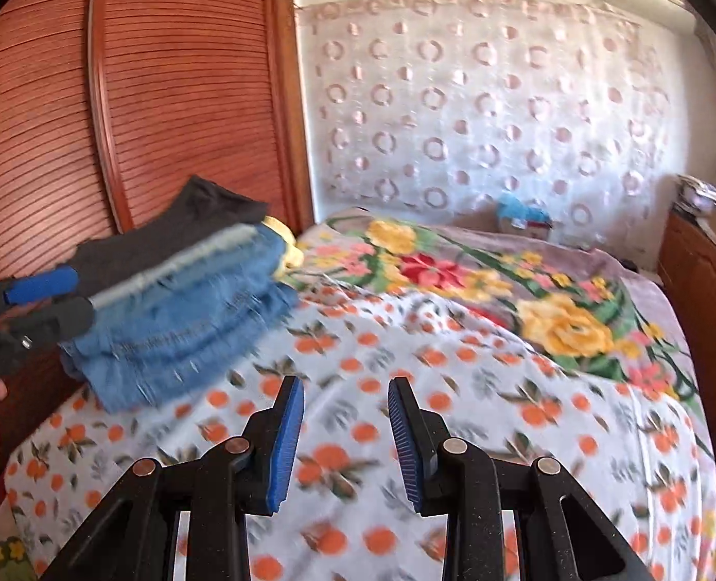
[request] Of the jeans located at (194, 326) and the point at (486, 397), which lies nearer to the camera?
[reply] The point at (486, 397).
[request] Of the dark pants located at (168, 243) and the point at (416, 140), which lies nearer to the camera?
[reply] The dark pants located at (168, 243).
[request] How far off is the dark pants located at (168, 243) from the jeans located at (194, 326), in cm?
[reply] 9.3 centimeters.
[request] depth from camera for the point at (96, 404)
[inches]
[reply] 9.9 inches.
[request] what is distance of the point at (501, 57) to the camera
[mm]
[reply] 1281 millimeters.
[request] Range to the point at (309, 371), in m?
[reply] 0.305 meters.
